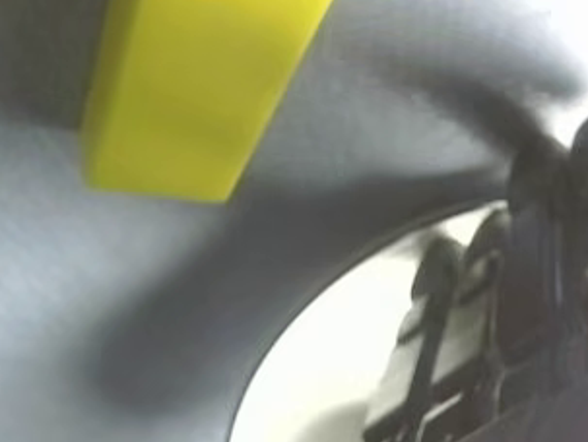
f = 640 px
Q1. Which one is less deep in the scene, point column 49, row 287 or point column 251, row 37?
A1. point column 251, row 37

Q2. How far does point column 214, row 35 lie from the point of view of this shot? Give it in m. A rough figure will do. Just the number.
A2. 0.11

Q3. Based on this photo, what's the distance between point column 412, row 28 and point column 251, row 37? Give it in m. A rough figure will do. Just the number.
A3. 0.04

Q4. Please tell me the depth of point column 383, row 20 as seen from the camera. Give it in m. A rough figure will do. Just the number.
A4. 0.13

